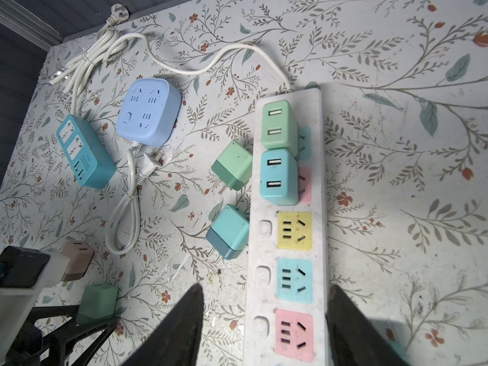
For the fingertips to be even with the blue plug seen at (x=279, y=169), the arm must advance 94 mm.
Lining up the fingers on the blue plug seen at (x=279, y=169) means moving them 13 mm right and 17 mm up.
In the gripper's frame, the white power strip seen at (x=285, y=337)'s up/down displacement from the approach line is 114 mm down.
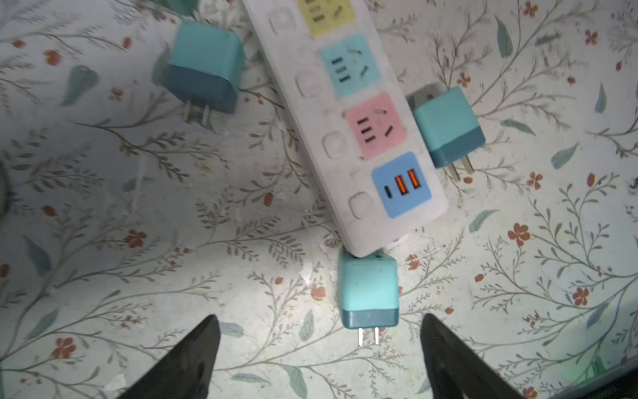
For the fingertips to be even with the plug seen at (x=453, y=135), the arm must advance 102 mm.
Lining up the fingers on the blue square socket block seen at (x=346, y=57) means moving them 21 mm right and 100 mm up.
In the gripper's frame, the white power strip seen at (x=346, y=104)'s up/down displacement from the approach line is 73 mm up.
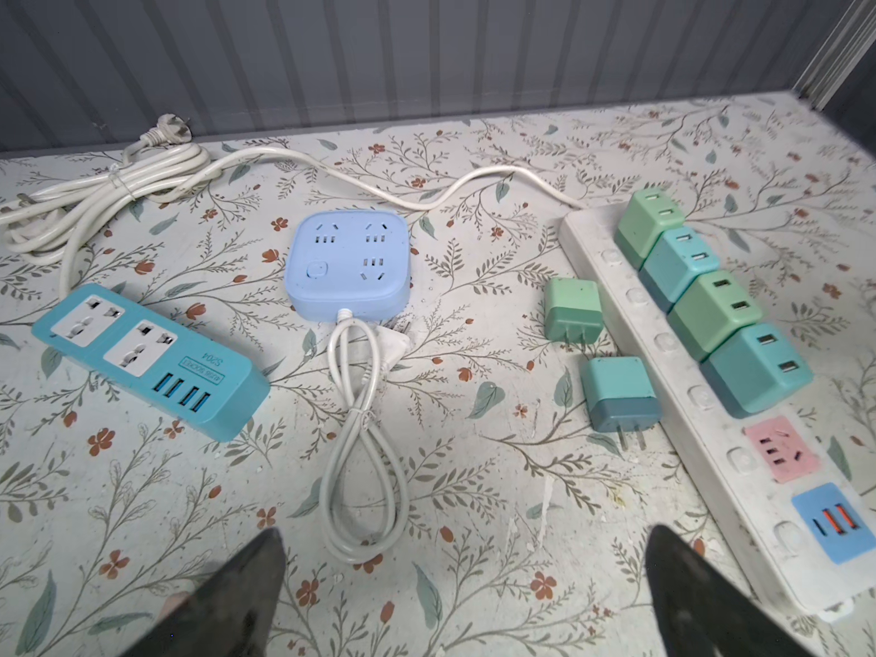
For the fingertips to be even with the turquoise power strip seen at (x=183, y=372), the arm must advance 152 mm.
Lining up the fingers on the white power strip seen at (x=799, y=580) means moving them 182 mm right and 114 mm down.
